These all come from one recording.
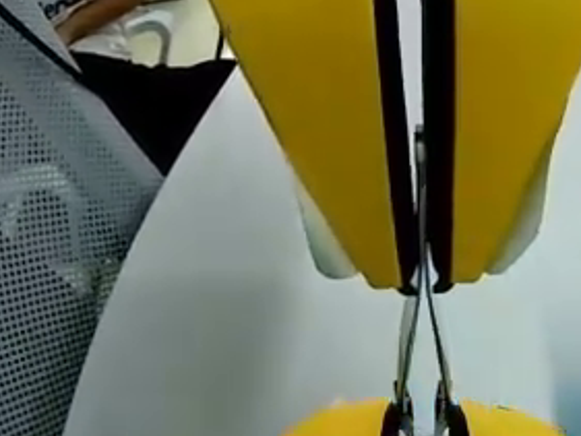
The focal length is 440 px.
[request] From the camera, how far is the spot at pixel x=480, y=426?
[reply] In camera coordinates, the spot at pixel x=480, y=426 has a depth of 83 mm.
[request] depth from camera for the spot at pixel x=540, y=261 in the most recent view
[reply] The spot at pixel x=540, y=261 in the most recent view sits 174 mm from the camera.
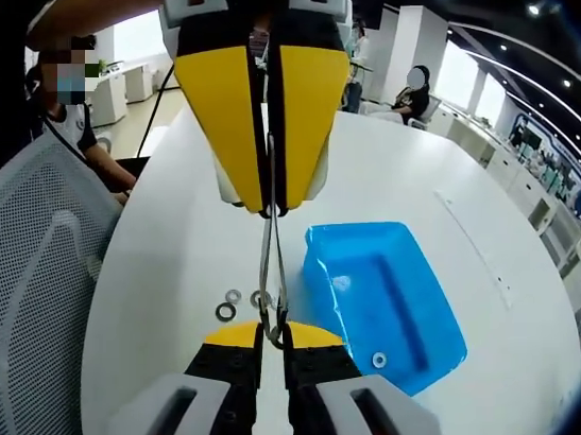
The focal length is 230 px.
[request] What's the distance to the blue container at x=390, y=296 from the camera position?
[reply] The depth of the blue container at x=390, y=296 is 220 mm.
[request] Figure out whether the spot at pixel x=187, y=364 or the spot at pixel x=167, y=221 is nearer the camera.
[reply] Of the spot at pixel x=167, y=221 and the spot at pixel x=187, y=364, the lower depth value goes to the spot at pixel x=187, y=364.
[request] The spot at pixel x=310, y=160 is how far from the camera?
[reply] The image puts the spot at pixel x=310, y=160 at a depth of 56 mm.
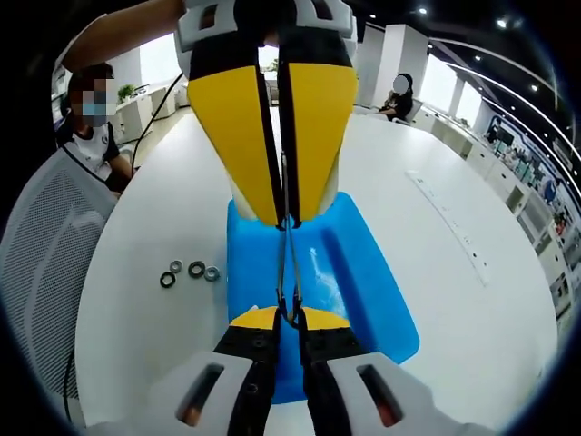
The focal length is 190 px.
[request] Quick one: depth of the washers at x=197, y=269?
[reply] The depth of the washers at x=197, y=269 is 176 mm.
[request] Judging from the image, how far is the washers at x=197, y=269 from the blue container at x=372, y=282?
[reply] Going straight from the washers at x=197, y=269 to the blue container at x=372, y=282 covers 168 mm.
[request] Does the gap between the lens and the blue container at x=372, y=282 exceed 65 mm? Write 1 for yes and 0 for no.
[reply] 1
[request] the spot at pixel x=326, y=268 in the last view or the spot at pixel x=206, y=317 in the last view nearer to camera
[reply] Of the spot at pixel x=326, y=268 in the last view and the spot at pixel x=206, y=317 in the last view, the camera is closer to the spot at pixel x=206, y=317 in the last view.
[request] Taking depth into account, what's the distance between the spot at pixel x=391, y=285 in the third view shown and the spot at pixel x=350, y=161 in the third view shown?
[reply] The vector from the spot at pixel x=391, y=285 in the third view shown to the spot at pixel x=350, y=161 in the third view shown has a length of 291 mm.
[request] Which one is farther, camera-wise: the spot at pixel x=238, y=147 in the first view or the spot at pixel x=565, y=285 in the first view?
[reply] Comparing the spot at pixel x=238, y=147 in the first view with the spot at pixel x=565, y=285 in the first view, the object at greater depth is the spot at pixel x=238, y=147 in the first view.
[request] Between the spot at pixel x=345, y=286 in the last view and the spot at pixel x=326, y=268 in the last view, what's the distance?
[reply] Taking depth into account, the spot at pixel x=345, y=286 in the last view and the spot at pixel x=326, y=268 in the last view are 27 mm apart.
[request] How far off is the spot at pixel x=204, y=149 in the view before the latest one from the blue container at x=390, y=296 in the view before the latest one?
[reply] The 3D distance between the blue container at x=390, y=296 in the view before the latest one and the spot at pixel x=204, y=149 in the view before the latest one comes to 389 mm.
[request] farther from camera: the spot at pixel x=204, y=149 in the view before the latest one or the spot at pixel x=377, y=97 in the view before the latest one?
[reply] Between the spot at pixel x=377, y=97 in the view before the latest one and the spot at pixel x=204, y=149 in the view before the latest one, the one that lies farther from the camera is the spot at pixel x=377, y=97 in the view before the latest one.
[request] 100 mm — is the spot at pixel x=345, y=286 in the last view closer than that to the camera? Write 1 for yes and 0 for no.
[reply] 0
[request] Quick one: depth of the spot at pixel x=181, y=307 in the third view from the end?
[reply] Seen from the camera, the spot at pixel x=181, y=307 in the third view from the end lies at a depth of 197 mm.
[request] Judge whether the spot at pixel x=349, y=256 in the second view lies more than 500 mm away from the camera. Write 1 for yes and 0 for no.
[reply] 0
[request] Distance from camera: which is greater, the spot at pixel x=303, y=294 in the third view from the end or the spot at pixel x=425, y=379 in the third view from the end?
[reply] Of the spot at pixel x=303, y=294 in the third view from the end and the spot at pixel x=425, y=379 in the third view from the end, the one farther from the camera is the spot at pixel x=303, y=294 in the third view from the end.
